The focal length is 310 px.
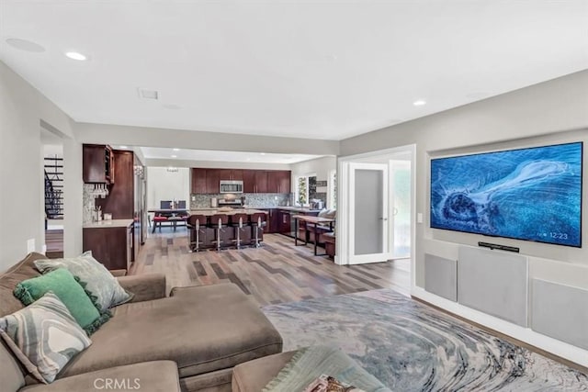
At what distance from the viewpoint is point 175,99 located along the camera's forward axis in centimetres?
346

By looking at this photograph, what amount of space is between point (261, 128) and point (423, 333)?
3.60 metres

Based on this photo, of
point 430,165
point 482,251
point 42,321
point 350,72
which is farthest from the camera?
point 430,165

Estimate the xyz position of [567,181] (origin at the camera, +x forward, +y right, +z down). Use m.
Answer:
(2.72, 2.39, -0.13)

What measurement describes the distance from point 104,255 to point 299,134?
12.3 feet

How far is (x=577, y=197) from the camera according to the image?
2.64 m

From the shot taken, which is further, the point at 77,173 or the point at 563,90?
the point at 77,173

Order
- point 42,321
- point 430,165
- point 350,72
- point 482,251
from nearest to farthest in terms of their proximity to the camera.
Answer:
point 42,321 → point 350,72 → point 482,251 → point 430,165

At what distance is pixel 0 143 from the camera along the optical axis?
89.8 inches

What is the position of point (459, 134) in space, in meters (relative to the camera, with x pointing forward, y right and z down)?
(3.66, 1.95, -0.72)

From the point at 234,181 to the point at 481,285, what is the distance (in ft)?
29.6

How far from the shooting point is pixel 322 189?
31.7 feet

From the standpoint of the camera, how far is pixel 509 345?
117 inches

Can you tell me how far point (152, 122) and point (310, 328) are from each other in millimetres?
3574

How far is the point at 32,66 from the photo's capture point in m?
2.52

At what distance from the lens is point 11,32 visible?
1996 millimetres

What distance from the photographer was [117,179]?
6258 mm

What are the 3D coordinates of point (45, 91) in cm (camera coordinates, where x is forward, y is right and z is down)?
(314, -251, -106)

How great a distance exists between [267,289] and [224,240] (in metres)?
3.68

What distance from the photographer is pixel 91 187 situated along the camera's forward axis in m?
5.35

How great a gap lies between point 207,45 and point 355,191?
4.56 metres

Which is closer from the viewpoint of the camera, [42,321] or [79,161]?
[42,321]

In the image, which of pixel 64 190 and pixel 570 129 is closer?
pixel 570 129
